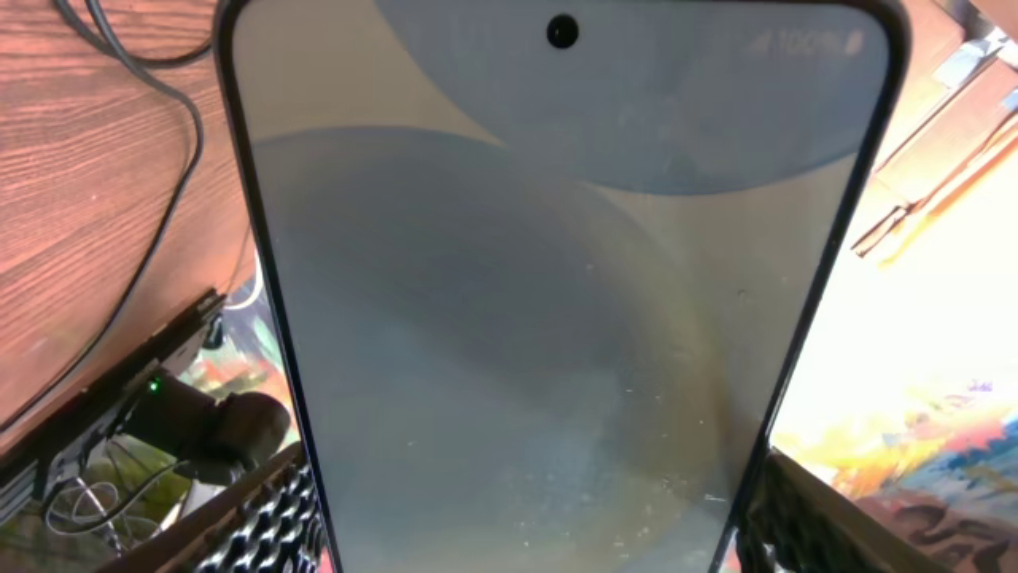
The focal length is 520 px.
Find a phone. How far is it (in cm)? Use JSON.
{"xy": [557, 174], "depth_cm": 6.3}
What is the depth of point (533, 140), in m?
0.061
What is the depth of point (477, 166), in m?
0.063
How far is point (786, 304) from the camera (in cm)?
6.9
